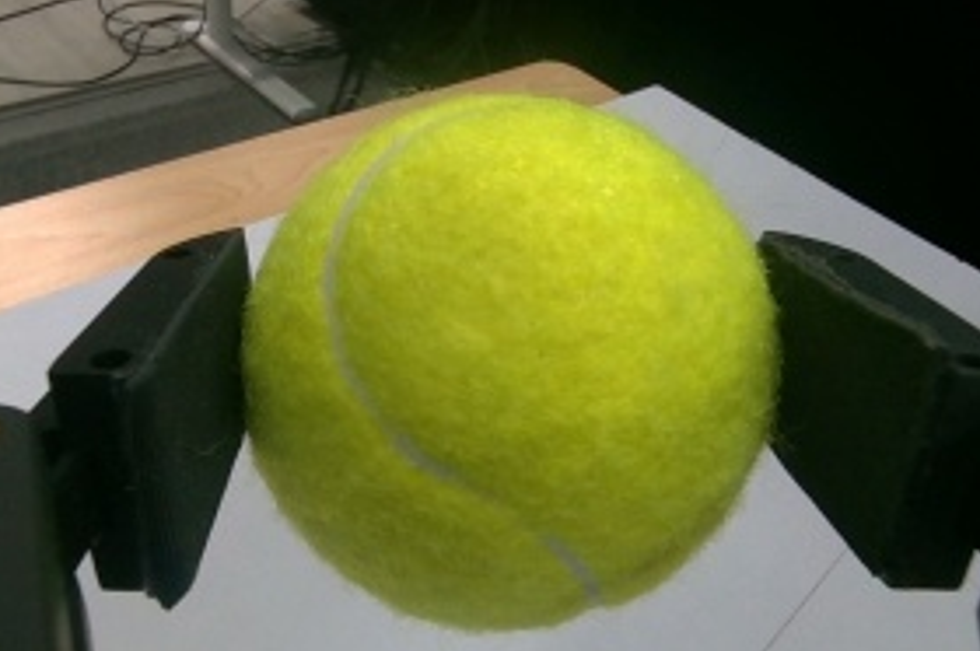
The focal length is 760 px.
- The tennis ball: how wide? Roughly is fine.
- About 7 cm
